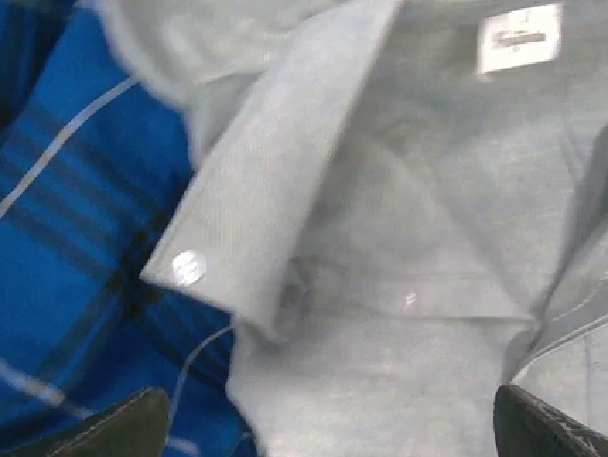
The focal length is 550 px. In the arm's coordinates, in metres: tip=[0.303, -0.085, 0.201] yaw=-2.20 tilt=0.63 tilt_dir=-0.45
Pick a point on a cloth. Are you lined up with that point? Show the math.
Cloth: at (420, 234)
Where the gripper would land if it went straight down: (363, 324)
Offset right in the image ≈ 0.022 m
Offset up in the image ≈ 0.037 m
Image right, in the arm's axes = (cos(yaw), sin(yaw)) = (cos(-2.20), sin(-2.20)) = (-0.589, -0.808)
Image up, in the arm's axes = (-sin(yaw), cos(yaw)) = (0.808, -0.589)
Move = offset right * image right + offset up * image up = 0.022 * (-0.589, -0.808) + 0.037 * (0.808, -0.589) = (0.017, -0.040) m
Target = tip + move = (0.303, -0.085) + (0.017, -0.040) = (0.320, -0.125) m
Distance to move = sqrt(0.017^2 + (-0.040)^2) = 0.043 m
Lined up (within 0.02 m)? 0.043 >= 0.02, so no
